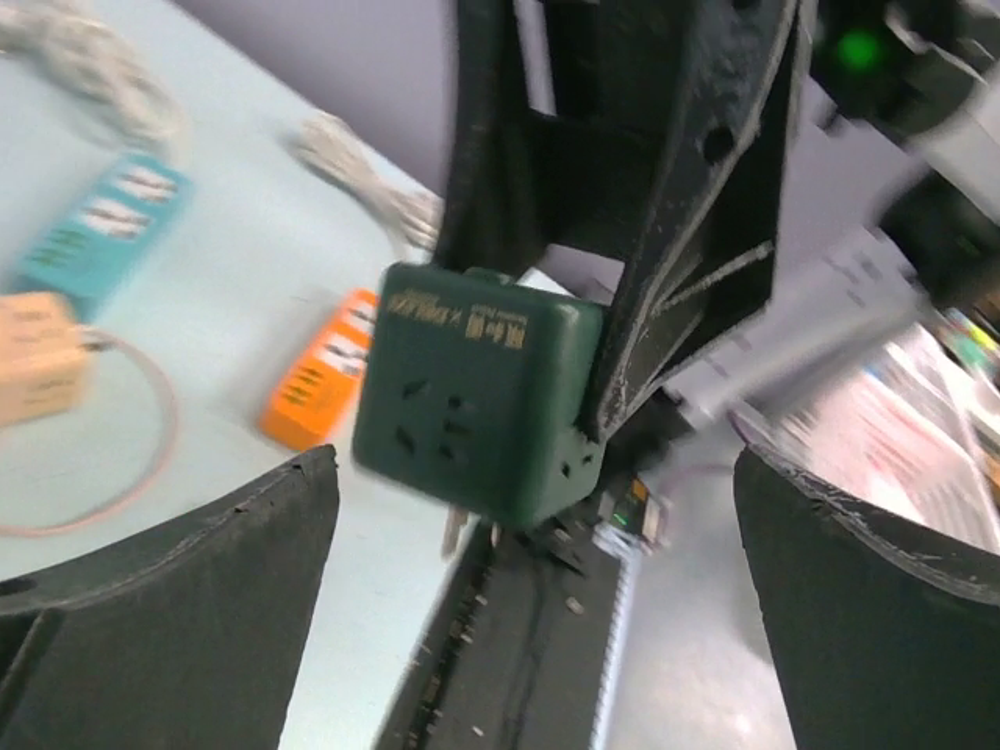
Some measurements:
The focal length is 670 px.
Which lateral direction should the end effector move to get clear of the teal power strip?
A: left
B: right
B

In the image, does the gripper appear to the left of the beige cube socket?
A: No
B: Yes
A

